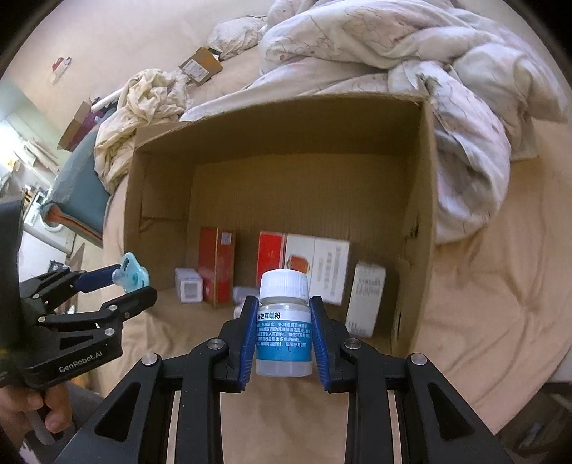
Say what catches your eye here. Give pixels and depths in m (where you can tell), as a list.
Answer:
- box [425,221]: 0.101 m
- small white-capped bottle [284,343]: 0.097 m
- crumpled duvet [447,89]

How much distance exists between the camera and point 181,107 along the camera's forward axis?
58.7 cm

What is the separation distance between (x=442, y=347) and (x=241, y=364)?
0.190 meters

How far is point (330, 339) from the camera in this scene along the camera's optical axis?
0.084m

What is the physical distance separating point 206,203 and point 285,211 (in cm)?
10.2

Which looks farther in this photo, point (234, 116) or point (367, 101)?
point (234, 116)

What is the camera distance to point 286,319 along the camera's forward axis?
0.334 feet

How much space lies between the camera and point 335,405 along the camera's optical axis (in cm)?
16.0

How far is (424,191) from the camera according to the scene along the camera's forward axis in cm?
10.4

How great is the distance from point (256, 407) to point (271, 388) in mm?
29

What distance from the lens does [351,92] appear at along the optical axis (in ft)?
0.305

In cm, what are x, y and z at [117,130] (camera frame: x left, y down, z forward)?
(49.4, -35.3, 44.0)

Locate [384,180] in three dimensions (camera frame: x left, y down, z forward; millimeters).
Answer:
(-91, -60, 170)

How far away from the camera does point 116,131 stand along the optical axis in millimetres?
440

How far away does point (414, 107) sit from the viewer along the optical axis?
0.087 meters

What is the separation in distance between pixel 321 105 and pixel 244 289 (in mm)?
180

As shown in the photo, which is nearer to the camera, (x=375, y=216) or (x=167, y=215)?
(x=375, y=216)

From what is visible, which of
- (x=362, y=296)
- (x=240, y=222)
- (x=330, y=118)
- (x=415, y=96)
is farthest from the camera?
(x=240, y=222)
